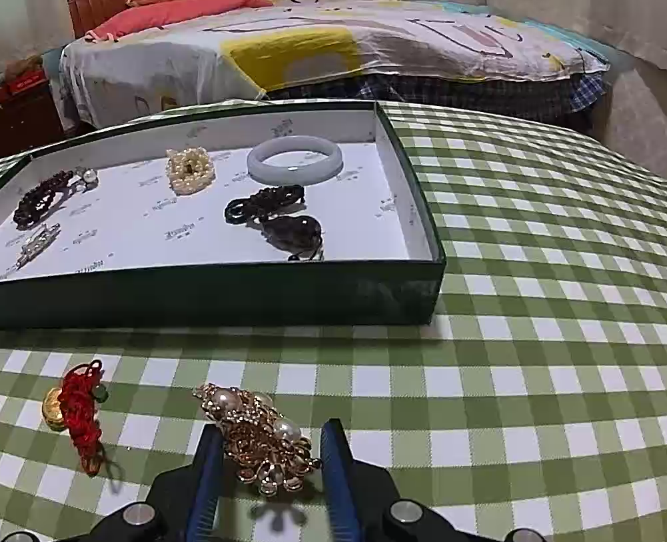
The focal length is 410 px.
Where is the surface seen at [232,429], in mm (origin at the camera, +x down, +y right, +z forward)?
(50, -32, 120)

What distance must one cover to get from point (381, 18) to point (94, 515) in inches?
39.61

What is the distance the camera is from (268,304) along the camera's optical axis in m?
0.16

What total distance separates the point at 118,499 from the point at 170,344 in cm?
7.3

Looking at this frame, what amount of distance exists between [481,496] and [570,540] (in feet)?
0.13

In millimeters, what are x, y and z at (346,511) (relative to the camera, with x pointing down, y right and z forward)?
(49, 4, 75)

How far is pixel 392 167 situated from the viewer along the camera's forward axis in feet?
0.84

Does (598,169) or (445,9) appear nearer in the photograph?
(598,169)

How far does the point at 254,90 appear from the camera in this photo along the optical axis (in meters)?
0.50

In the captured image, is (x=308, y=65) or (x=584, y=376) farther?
(x=308, y=65)

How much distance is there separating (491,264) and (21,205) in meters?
0.35

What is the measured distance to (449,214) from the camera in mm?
246

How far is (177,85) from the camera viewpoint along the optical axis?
0.59m

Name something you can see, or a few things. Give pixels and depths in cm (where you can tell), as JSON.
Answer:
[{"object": "dark pendant", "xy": [283, 219], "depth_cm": 21.2}, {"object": "green tray", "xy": [176, 299], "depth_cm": 16.1}, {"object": "bed", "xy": [316, 53], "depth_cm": 54.4}, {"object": "gold pearl brooch", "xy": [263, 439], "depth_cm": 11.8}, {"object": "dark bead bracelet", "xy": [43, 199]}, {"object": "pale bangle", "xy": [294, 161]}]

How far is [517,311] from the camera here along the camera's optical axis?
182mm

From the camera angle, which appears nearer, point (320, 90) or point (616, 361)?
point (616, 361)

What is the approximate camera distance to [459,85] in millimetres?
747

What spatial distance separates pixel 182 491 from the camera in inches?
2.92
